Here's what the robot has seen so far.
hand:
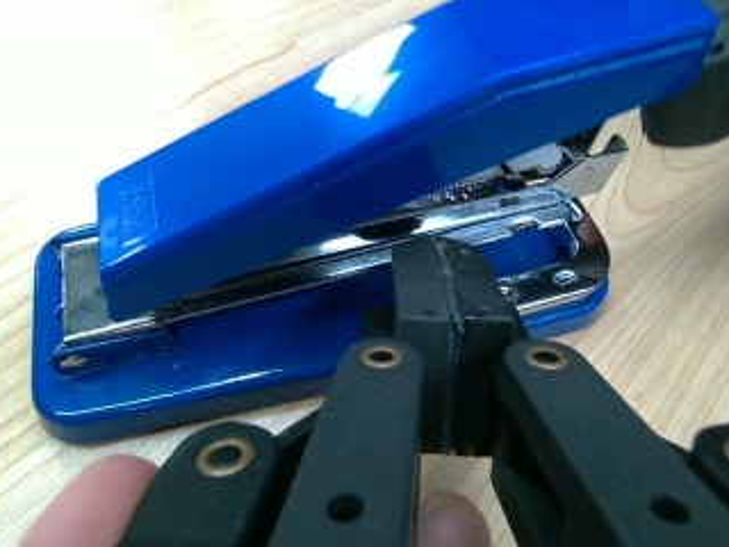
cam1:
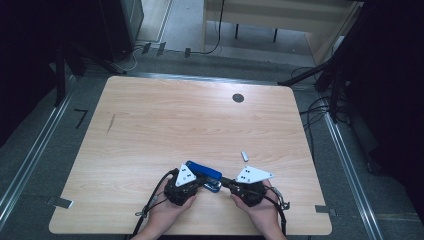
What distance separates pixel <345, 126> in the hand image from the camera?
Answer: 0.081 metres
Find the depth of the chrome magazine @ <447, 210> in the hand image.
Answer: 0.108 metres
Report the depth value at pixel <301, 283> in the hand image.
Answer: 0.101 metres
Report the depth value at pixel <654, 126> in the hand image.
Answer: 0.101 metres
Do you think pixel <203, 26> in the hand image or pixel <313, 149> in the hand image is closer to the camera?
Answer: pixel <313, 149> in the hand image
